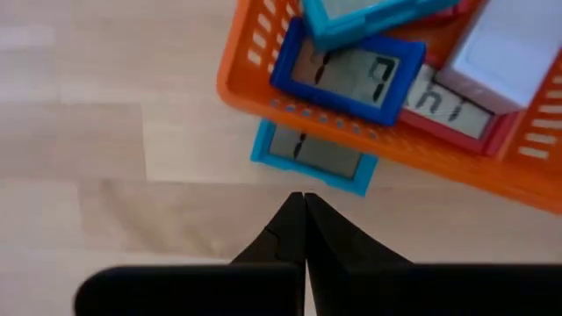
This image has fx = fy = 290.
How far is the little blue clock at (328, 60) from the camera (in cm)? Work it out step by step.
Actual span ≈ 6.1 cm
Opposite edges: (281, 46), (409, 86)
Span in the image = √((409 - 281)² + (86 - 46)²) = 134 px
Depth = focal length · actual span / span in the image = 290 · 6.1 / 134 = 13.2 cm
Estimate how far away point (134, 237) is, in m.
0.176
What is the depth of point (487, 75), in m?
0.118
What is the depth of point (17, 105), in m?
0.174
